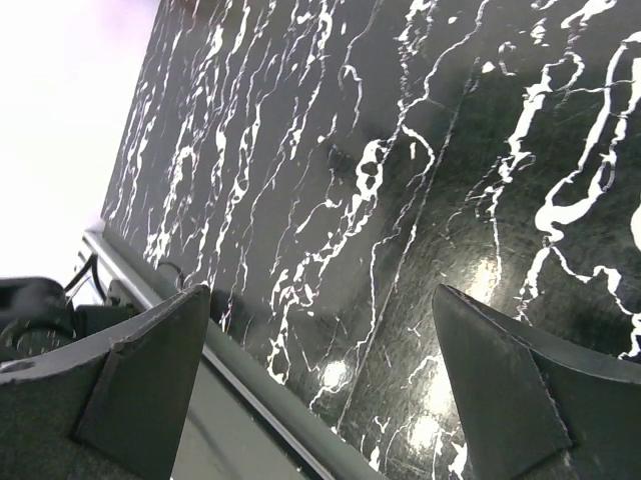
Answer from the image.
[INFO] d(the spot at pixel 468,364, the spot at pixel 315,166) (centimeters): 23
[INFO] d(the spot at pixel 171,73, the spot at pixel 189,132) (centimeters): 13
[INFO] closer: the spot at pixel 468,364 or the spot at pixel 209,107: spot at pixel 468,364
